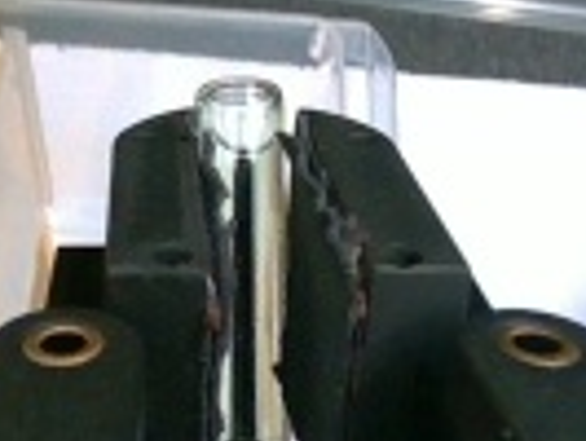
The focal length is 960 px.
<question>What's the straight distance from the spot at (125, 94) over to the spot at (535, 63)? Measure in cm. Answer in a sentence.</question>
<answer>The spot at (125, 94) and the spot at (535, 63) are 113.6 centimetres apart.</answer>
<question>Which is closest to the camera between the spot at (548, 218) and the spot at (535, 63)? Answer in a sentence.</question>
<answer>In the depth comparison of the spot at (548, 218) and the spot at (535, 63), the closer one is the spot at (548, 218).</answer>
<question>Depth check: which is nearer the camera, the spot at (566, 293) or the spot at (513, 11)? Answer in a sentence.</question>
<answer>When the spot at (566, 293) and the spot at (513, 11) are compared by distance to the camera, the closer is the spot at (566, 293).</answer>
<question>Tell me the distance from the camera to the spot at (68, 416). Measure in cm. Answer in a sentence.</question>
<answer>The distance from the camera to the spot at (68, 416) comes out to 6.3 centimetres.</answer>
